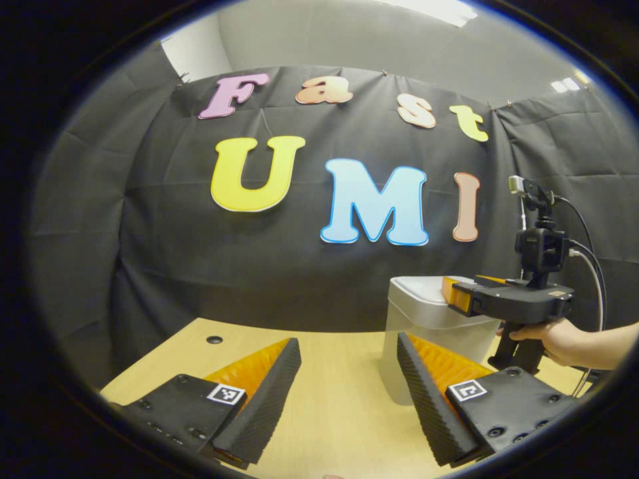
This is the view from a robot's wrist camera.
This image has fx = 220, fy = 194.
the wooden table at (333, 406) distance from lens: 32.6 centimetres
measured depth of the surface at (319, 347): 61.0 centimetres
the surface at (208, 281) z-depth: 71.8 centimetres
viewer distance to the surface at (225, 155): 71.2 centimetres
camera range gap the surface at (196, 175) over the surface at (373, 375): 26.2 centimetres
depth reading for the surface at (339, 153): 73.8 centimetres
